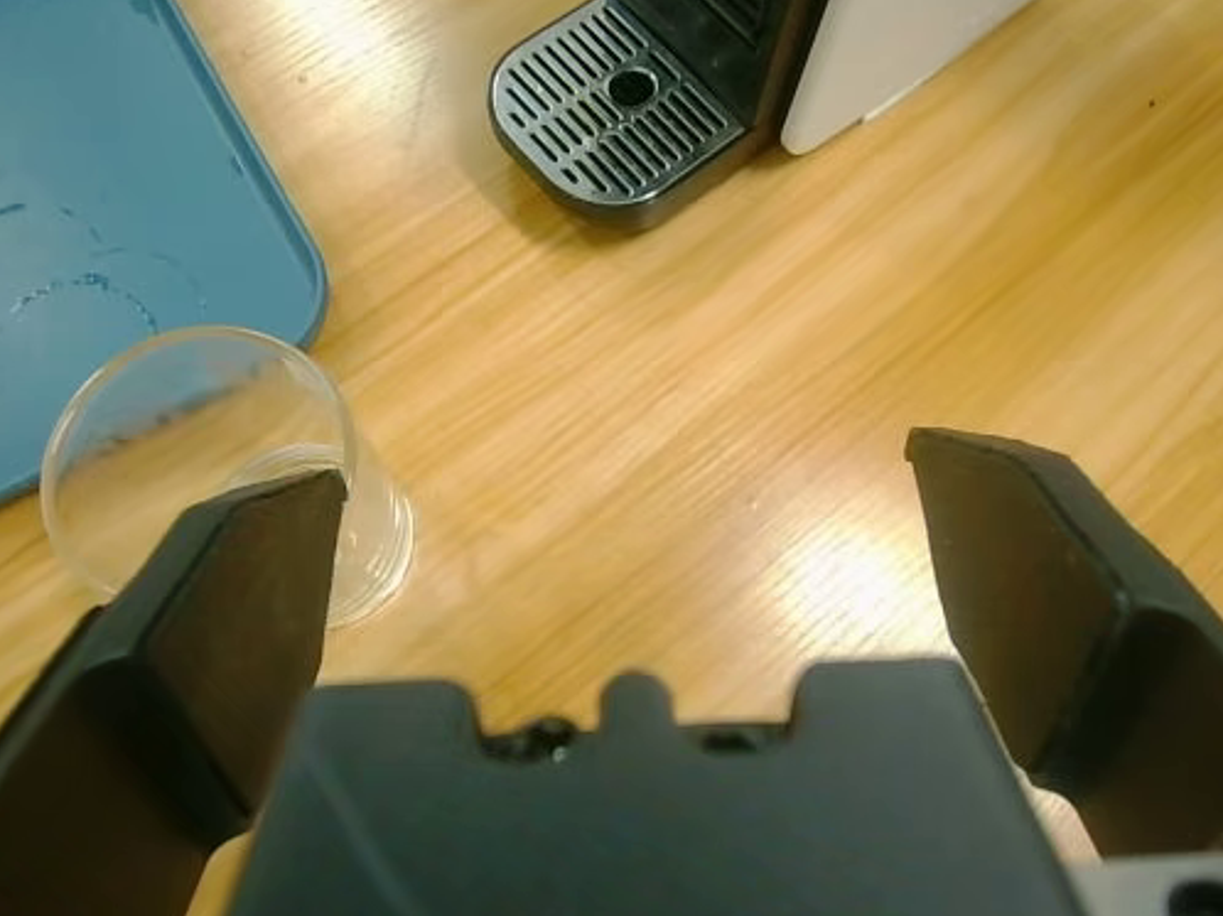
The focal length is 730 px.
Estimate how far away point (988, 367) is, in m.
0.289
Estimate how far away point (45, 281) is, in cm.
26.9
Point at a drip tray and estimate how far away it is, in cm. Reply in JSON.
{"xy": [595, 109], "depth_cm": 27.6}
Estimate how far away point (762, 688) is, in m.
0.253
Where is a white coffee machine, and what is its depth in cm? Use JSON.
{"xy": [760, 18], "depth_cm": 24.0}
